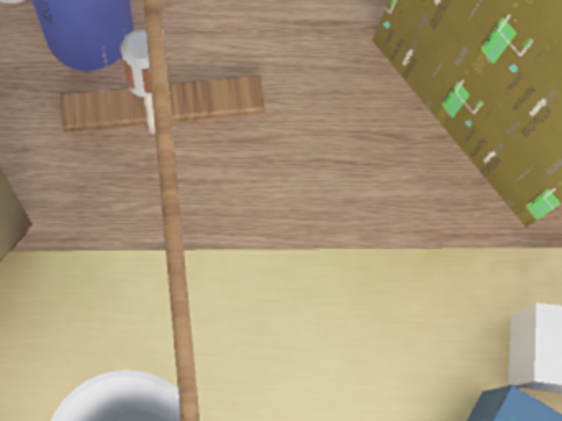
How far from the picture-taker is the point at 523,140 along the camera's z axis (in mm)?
645

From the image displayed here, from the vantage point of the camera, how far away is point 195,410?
1.262 ft

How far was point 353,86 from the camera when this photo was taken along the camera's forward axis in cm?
74.0

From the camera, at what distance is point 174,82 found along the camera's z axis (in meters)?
0.727

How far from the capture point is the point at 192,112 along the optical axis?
0.709m

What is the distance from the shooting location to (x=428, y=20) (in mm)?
656

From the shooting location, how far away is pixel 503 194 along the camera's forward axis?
717mm

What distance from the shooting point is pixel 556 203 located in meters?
0.660

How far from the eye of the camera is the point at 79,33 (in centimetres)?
65.3
